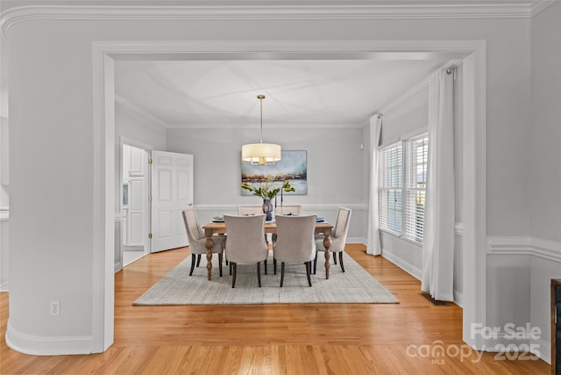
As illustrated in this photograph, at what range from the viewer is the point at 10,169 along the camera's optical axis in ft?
7.89

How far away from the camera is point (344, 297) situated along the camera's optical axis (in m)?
3.48

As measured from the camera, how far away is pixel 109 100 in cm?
243

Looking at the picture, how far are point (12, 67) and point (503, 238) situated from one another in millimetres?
3884

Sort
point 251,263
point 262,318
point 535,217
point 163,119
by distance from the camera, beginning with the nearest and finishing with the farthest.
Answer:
1. point 535,217
2. point 262,318
3. point 251,263
4. point 163,119

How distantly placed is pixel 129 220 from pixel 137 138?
1.82m

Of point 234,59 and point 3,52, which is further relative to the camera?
point 3,52

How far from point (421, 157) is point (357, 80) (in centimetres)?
134

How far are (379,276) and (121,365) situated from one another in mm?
3226

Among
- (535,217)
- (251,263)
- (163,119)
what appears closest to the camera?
(535,217)

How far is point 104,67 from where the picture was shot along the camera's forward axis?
239cm

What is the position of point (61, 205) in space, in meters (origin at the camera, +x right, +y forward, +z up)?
(-1.61, 2.37, -0.13)

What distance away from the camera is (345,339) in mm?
2570

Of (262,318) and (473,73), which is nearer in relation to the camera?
(473,73)

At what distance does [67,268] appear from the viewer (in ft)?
7.75

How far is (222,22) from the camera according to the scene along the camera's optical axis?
7.89ft

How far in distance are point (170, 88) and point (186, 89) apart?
0.20 m

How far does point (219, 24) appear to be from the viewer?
241cm

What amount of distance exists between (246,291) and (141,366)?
1606 mm

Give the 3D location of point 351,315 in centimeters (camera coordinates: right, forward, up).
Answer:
(67, 303, -121)

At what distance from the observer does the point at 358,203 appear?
22.3 feet

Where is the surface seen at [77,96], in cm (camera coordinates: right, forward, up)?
(-150, 238, 67)

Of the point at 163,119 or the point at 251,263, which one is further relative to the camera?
the point at 163,119
